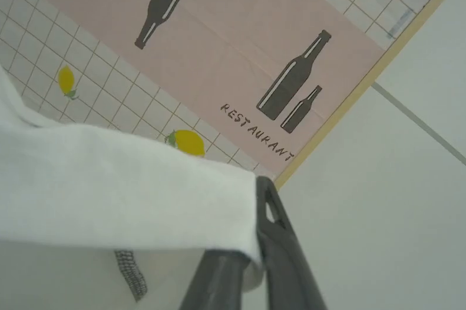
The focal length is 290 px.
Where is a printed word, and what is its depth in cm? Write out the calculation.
Pixel: (237, 117)
Opposite edges: (222, 105), (290, 158)
Span in pixels = sqrt((290 - 222)**2 + (158 - 105)**2) = 86 px
Actual span ~ 17.0 cm
Distance = focal length * actual span / span in pixels = 290 * 17.0 / 86 = 57.3 cm
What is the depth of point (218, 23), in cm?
52.5
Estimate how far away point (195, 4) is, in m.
0.520
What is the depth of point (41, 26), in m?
0.558
